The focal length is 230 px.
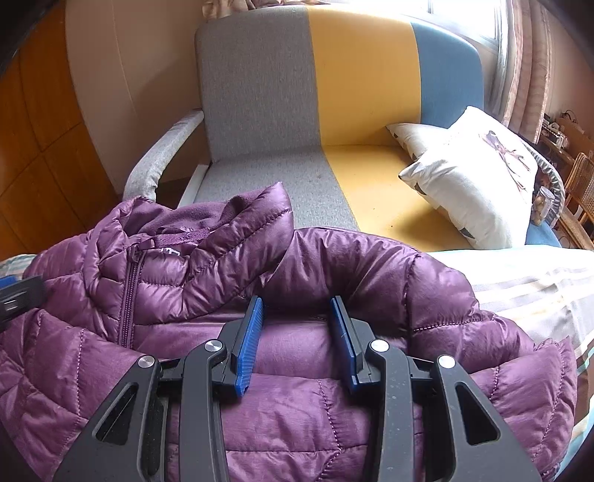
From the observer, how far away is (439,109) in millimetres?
607

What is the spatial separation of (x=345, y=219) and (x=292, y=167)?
0.254 m

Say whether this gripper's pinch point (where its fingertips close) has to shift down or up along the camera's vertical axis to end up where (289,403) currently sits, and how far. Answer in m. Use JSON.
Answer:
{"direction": "down", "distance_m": 0.020}

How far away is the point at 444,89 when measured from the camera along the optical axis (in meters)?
0.555

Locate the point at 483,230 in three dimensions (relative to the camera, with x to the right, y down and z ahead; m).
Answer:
(0.364, -0.036, 0.331)

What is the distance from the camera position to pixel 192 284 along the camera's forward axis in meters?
0.118

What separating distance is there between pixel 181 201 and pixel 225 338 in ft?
1.995

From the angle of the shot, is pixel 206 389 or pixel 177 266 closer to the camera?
pixel 206 389

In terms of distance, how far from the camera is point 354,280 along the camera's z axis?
11.4 centimetres

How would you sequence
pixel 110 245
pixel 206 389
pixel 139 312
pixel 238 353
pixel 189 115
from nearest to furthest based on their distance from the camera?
pixel 206 389 < pixel 238 353 < pixel 139 312 < pixel 110 245 < pixel 189 115

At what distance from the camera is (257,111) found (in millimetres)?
611

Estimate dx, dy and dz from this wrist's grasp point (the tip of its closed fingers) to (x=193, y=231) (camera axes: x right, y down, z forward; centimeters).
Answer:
(-7.7, -4.9, 3.0)

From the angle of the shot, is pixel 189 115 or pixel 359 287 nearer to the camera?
pixel 359 287

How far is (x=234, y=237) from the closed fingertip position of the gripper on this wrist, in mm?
57

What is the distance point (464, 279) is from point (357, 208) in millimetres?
391

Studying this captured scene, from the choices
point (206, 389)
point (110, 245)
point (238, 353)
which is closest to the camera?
point (206, 389)

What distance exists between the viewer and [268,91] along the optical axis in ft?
1.882

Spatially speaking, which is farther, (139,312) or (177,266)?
(177,266)

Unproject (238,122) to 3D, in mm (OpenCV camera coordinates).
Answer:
(-180, -398, 627)

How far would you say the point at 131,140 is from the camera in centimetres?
91.4

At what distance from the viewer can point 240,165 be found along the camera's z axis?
2.114 feet

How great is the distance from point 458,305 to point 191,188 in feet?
2.286

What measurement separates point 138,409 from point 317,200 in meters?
0.496

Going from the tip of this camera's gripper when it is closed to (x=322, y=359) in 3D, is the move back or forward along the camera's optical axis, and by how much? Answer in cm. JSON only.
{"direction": "back", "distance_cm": 3.8}

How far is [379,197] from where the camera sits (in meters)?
0.495

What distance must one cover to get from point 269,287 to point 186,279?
0.051m

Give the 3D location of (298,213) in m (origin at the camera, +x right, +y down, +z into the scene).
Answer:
(0.006, -0.074, 0.477)
